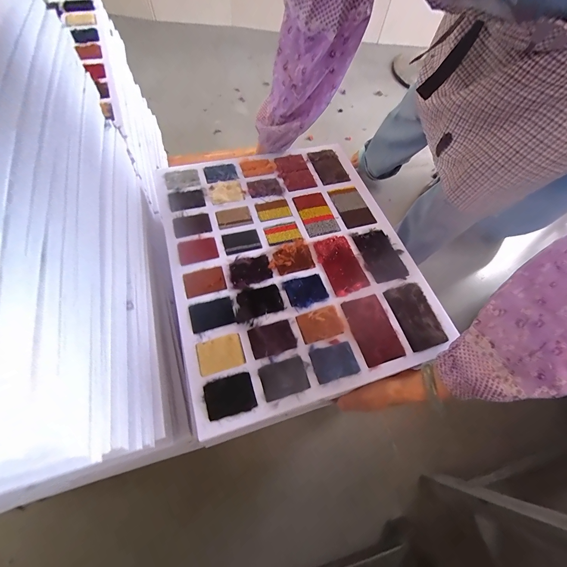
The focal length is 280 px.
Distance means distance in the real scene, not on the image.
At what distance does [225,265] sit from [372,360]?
234 mm

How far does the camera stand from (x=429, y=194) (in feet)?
1.941

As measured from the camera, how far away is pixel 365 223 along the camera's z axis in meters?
0.457

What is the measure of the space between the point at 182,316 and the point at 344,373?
21.6 cm

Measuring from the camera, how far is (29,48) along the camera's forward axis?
8.62 inches

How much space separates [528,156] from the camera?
1.384ft

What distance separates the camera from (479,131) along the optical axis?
1.504 feet

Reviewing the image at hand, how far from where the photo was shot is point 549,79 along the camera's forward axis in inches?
14.88

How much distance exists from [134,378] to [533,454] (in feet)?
2.620

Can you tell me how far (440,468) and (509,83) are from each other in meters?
0.777

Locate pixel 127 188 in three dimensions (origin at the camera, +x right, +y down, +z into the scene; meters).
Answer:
(-0.229, -0.140, 0.411)

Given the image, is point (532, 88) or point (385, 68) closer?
point (532, 88)

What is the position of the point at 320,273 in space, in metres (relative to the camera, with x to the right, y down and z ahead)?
(0.053, -0.015, 0.400)

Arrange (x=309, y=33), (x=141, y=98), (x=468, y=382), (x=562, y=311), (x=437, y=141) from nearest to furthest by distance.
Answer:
(x=562, y=311) → (x=468, y=382) → (x=309, y=33) → (x=437, y=141) → (x=141, y=98)

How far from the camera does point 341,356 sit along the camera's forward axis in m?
0.346

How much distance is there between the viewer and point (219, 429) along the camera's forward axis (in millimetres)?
302

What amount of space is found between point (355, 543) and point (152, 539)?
47.9 cm

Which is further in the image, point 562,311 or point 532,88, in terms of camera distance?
point 532,88

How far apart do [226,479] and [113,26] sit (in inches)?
44.69

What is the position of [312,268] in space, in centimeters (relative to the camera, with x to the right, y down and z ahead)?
(4.1, -2.1, 40.2)

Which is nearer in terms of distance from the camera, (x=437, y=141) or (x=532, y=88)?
(x=532, y=88)

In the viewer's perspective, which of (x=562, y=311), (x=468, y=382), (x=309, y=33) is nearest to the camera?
(x=562, y=311)

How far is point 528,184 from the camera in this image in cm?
44.8
